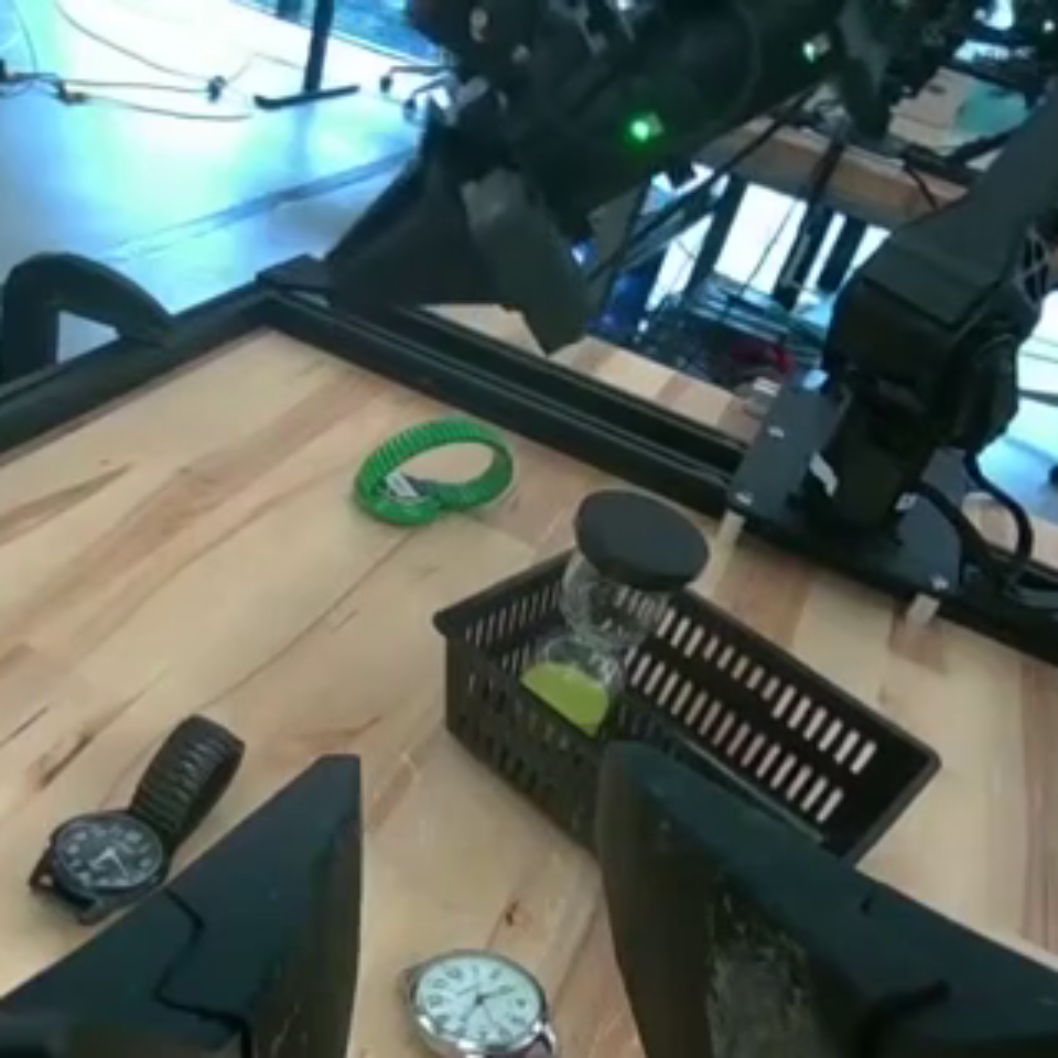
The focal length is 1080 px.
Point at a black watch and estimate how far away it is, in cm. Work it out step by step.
Position in the image: (104, 864)
Edge pixels: (59, 897), (242, 744)
Size in the image = √((242 − 59)² + (897 − 744)²) = 239 px
Actual size ≈ 7.3 cm
Depth = focal length × actual size ÷ size in the image = 1080 × 7.3 ÷ 239 = 33.0 cm
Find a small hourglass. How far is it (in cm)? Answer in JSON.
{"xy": [639, 557], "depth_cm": 35.2}
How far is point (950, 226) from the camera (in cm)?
50.4
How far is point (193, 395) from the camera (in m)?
0.58
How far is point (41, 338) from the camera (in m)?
0.60
